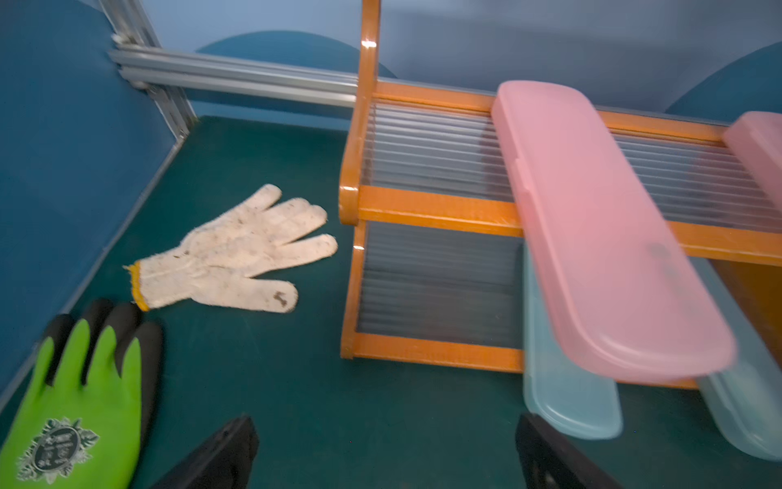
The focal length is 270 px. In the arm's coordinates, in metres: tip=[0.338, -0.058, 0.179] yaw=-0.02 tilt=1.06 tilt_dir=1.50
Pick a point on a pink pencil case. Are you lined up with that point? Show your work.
Pink pencil case: pixel (639, 327)
Spot straight below the gripper: (368, 442)
Offset right in the image ≈ 0.111 m
Offset up in the image ≈ 0.034 m
Image right, in the arm's axes = (cos(yaw), sin(yaw)) = (cos(-0.02), sin(-0.02)) = (1.000, -0.020)
Image up, in the arm's axes = (-sin(yaw), cos(yaw)) = (0.020, 1.000)
Move = offset right × image right + offset up × image up = 0.111 × (1.000, -0.020) + 0.034 × (0.020, 1.000) = (0.112, 0.032) m
Goal = tip + move = (0.338, -0.058) + (0.112, 0.032) = (0.450, -0.026) m
Distance to move = √(0.112² + 0.032²) = 0.116 m
Lined up (within 0.02 m)? 0.116 ≥ 0.02, so no
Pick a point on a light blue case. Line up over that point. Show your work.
Light blue case: pixel (571, 396)
Spot straight below the gripper: (368, 442)
Offset right in the image ≈ 0.166 m
Offset up in the image ≈ 0.029 m
Image right, in the arm's axes = (cos(yaw), sin(yaw)) = (cos(-0.02), sin(-0.02)) = (1.000, -0.020)
Image up, in the arm's axes = (-sin(yaw), cos(yaw)) = (0.020, 1.000)
Move = offset right × image right + offset up × image up = 0.166 × (1.000, -0.020) + 0.029 × (0.020, 1.000) = (0.167, 0.026) m
Goal = tip + move = (0.338, -0.058) + (0.167, 0.026) = (0.505, -0.032) m
Distance to move = √(0.167² + 0.026²) = 0.169 m
Lined up before moving (within 0.02 m)? 0.169 ≥ 0.02, so no
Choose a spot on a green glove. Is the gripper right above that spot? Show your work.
Green glove: pixel (80, 425)
Spot straight below the gripper: (368, 442)
Offset right in the image ≈ -0.224 m
Offset up in the image ≈ 0.009 m
Image right, in the arm's axes = (cos(yaw), sin(yaw)) = (cos(-0.02), sin(-0.02)) = (1.000, -0.020)
Image up, in the arm's axes = (-sin(yaw), cos(yaw)) = (0.020, 1.000)
Move = offset right × image right + offset up × image up = -0.224 × (1.000, -0.020) + 0.009 × (0.020, 1.000) = (-0.224, 0.013) m
Goal = tip + move = (0.338, -0.058) + (-0.224, 0.013) = (0.114, -0.045) m
Distance to move = √((-0.224)² + 0.013²) = 0.224 m
Lined up (within 0.02 m)? 0.224 ≥ 0.02, so no
